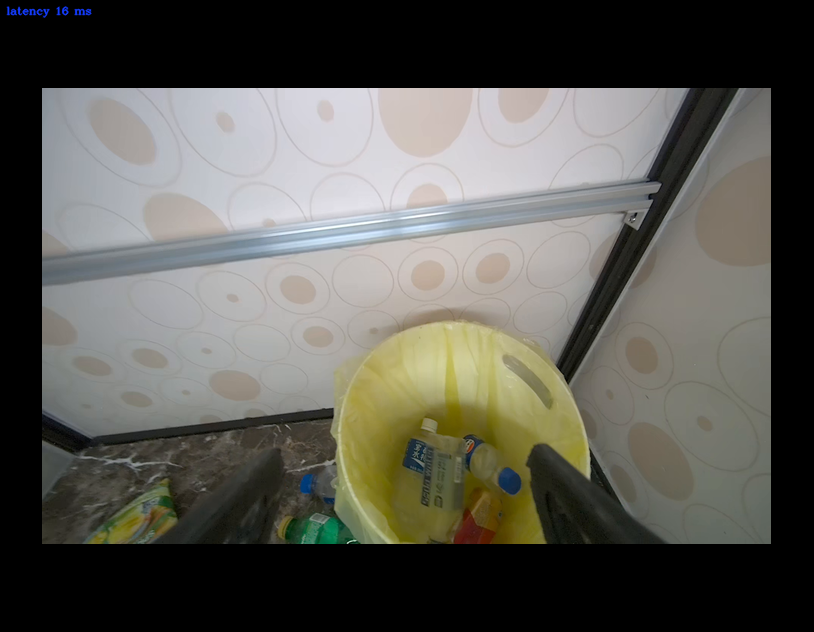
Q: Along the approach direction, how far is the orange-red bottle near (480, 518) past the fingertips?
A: Something like 16.0 cm.
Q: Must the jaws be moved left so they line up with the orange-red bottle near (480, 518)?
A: No.
